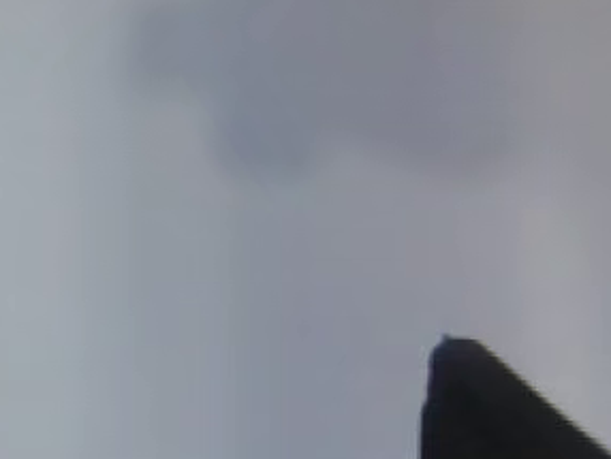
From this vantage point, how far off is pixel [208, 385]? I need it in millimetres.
263
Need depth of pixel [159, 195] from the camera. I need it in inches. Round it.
10
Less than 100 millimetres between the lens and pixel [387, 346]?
Nope.
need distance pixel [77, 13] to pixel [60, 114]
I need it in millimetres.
25
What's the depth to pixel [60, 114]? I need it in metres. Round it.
0.25
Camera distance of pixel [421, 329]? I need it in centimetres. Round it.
27
